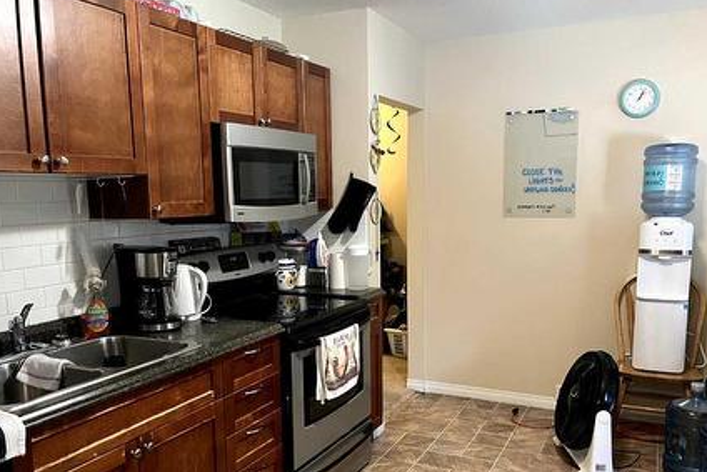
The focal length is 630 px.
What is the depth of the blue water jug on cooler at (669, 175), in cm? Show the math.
Edges: (669, 141), (669, 217)
Physical span ~ 38.9 cm
Apparent span = 217 - 141 = 76 px
Depth = focal length * physical span / apparent span = 630 * 38.9 / 76 = 322.5 cm
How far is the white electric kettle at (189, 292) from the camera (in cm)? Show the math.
Edges: (191, 264), (190, 321)
Physical span ~ 22.4 cm
Apparent span = sqrt((191 - 190)**2 + (321 - 264)**2) = 57 px
Depth = focal length * physical span / apparent span = 630 * 22.4 / 57 = 247.6 cm
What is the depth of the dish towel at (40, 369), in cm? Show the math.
Edges: (15, 377), (72, 362)
Physical span ~ 18.5 cm
Apparent span = sqrt((72 - 15)**2 + (377 - 362)**2) = 59 px
Depth = focal length * physical span / apparent span = 630 * 18.5 / 59 = 197.5 cm
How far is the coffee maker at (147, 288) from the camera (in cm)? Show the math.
Edges: (145, 245), (145, 332)
Physical span ~ 33.0 cm
Apparent span = 332 - 245 = 87 px
Depth = focal length * physical span / apparent span = 630 * 33.0 / 87 = 239.0 cm
